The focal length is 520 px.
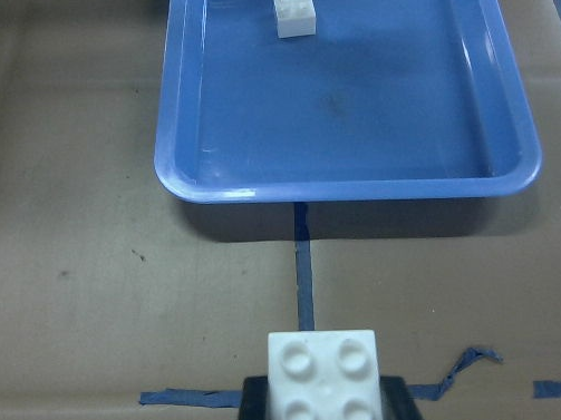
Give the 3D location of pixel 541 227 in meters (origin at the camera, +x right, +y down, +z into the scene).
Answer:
(0.181, 0.012, 0.353)

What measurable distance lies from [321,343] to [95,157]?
30.3 centimetres

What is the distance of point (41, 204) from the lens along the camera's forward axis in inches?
14.82

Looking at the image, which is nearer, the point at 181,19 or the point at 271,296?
the point at 271,296

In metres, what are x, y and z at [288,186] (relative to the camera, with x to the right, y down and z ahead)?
(0.005, -0.015, 0.338)

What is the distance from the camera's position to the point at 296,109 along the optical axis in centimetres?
40.9

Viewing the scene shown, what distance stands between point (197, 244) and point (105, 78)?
17.8cm

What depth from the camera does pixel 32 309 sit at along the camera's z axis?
1.110 ft

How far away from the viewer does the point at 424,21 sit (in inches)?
17.79

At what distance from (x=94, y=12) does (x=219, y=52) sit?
0.420ft

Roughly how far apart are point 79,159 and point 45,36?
0.468 feet

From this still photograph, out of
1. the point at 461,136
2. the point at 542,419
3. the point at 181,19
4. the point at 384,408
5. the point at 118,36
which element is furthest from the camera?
the point at 118,36

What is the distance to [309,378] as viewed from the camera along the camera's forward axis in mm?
140

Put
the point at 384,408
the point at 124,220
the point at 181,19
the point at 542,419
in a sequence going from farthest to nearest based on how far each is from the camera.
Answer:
the point at 181,19 > the point at 124,220 > the point at 542,419 > the point at 384,408

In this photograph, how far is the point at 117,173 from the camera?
15.25 inches

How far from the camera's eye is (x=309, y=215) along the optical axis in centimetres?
36.3

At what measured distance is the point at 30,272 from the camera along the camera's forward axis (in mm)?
351

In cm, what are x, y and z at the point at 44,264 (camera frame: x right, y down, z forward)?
(-16.1, 3.7, 35.3)

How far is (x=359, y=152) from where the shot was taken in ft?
1.272

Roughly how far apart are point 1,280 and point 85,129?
0.130m

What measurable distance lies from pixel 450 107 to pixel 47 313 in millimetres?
329

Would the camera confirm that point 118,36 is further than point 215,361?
Yes

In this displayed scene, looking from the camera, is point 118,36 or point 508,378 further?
point 118,36
